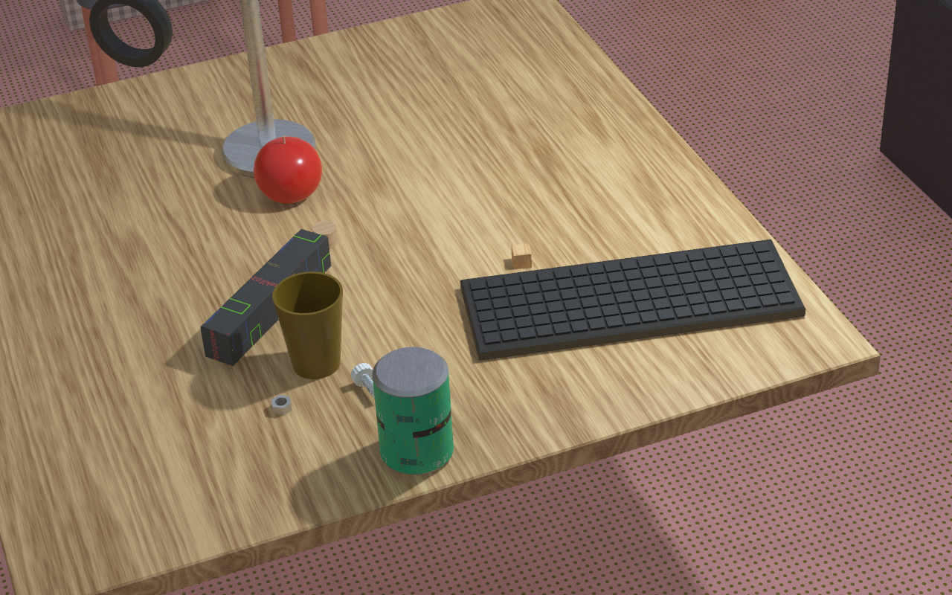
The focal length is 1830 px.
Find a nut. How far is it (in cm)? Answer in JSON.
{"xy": [279, 406], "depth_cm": 188.6}
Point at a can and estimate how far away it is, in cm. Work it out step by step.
Location: (413, 410)
Edge pixels: (408, 347), (419, 473)
Size in pixels = sqrt((419 - 408)^2 + (473 - 347)^2) = 126 px
Real size: about 12.5 cm
Depth = focal length * real size / size in pixels = 1830 * 12.5 / 126 = 181.5 cm
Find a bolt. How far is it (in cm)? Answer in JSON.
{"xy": [364, 377], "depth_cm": 190.8}
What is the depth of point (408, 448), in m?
1.785
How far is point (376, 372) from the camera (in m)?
1.767
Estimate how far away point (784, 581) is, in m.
2.590
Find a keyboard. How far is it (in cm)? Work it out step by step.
Location: (628, 299)
Edge pixels: (468, 320), (790, 277)
Size in pixels = sqrt((790 - 468)^2 + (320 - 277)^2) = 325 px
Real size: about 35.8 cm
Depth = focal length * real size / size in pixels = 1830 * 35.8 / 325 = 201.6 cm
